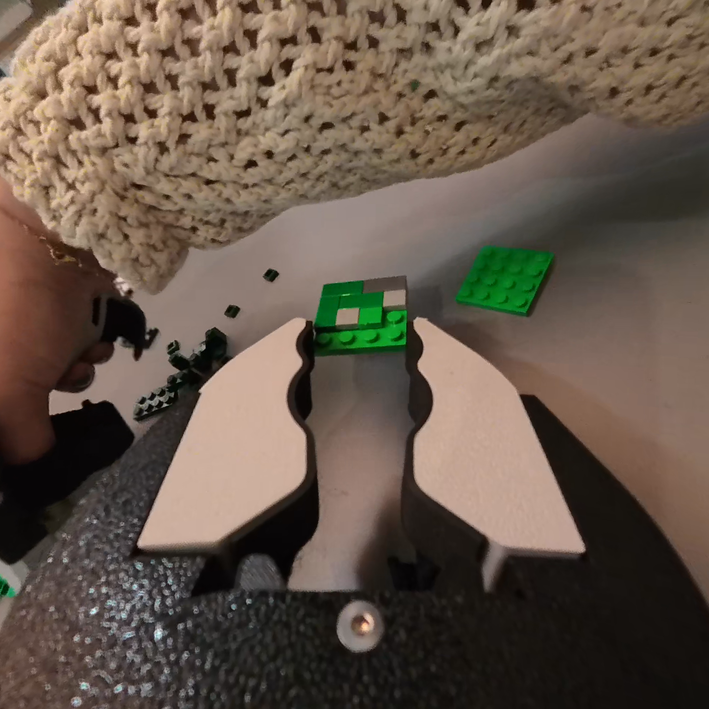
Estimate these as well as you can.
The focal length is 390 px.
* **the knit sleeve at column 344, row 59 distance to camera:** 10.9cm.
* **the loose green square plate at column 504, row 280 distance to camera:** 17.1cm.
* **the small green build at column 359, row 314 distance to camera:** 13.7cm.
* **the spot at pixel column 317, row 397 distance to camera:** 19.1cm.
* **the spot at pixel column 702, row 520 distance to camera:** 10.9cm.
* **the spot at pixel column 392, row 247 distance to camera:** 22.0cm.
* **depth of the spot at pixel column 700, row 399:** 12.3cm.
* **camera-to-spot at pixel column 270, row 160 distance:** 12.5cm.
